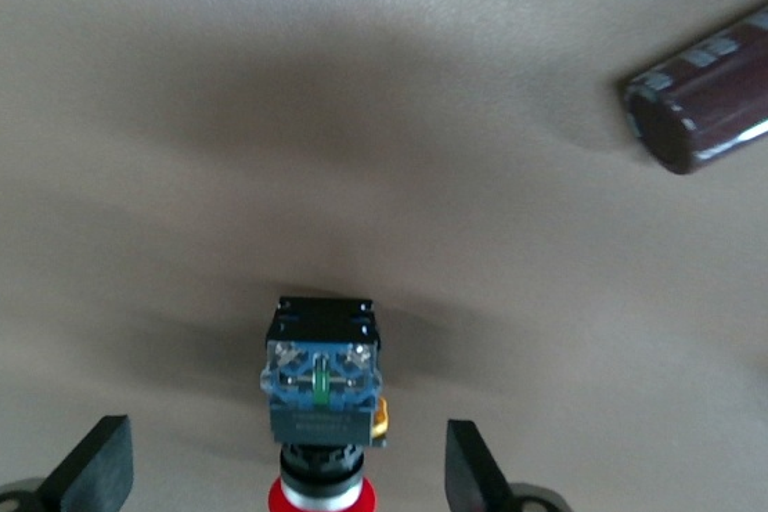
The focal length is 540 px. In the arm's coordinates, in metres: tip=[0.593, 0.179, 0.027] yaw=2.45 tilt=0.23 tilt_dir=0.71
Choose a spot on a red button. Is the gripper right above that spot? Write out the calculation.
Red button: at (323, 433)
Where the gripper would land: (294, 420)
Error right in the picture ≈ 0.009 m
Error up in the picture ≈ -0.004 m
Picture right, in the arm's axes = (cos(yaw), sin(yaw)) = (cos(2.45), sin(2.45)) = (-0.770, 0.638)
Picture up, in the arm's axes = (-sin(yaw), cos(yaw)) = (-0.638, -0.770)
Move = error right × picture right + error up × picture up = 0.009 × (-0.770, 0.638) + (-0.004) × (-0.638, -0.770) = (-0.004, 0.009) m
Target = tip + move = (0.593, 0.179) + (-0.004, 0.009) = (0.589, 0.188) m
Length of the move = √((-0.004)² + 0.009²) = 0.010 m
Lined up (within 0.02 m)? 0.010 < 0.02, so yes
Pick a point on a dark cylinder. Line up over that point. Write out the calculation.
Dark cylinder: at (699, 103)
Where the gripper would land: (294, 420)
Error right in the picture ≈ 0.104 m
Error up in the picture ≈ 0.097 m
Picture right, in the arm's axes = (cos(yaw), sin(yaw)) = (cos(2.45), sin(2.45)) = (-0.770, 0.638)
Picture up, in the arm's axes = (-sin(yaw), cos(yaw)) = (-0.638, -0.770)
Move = error right × picture right + error up × picture up = 0.104 × (-0.770, 0.638) + 0.097 × (-0.638, -0.770) = (-0.142, -0.008) m
Target = tip + move = (0.593, 0.179) + (-0.142, -0.008) = (0.451, 0.171) m
Length of the move = √((-0.142)² + (-0.008)²) = 0.142 m
Lined up before moving (within 0.02 m)? 0.142 ≥ 0.02, so no
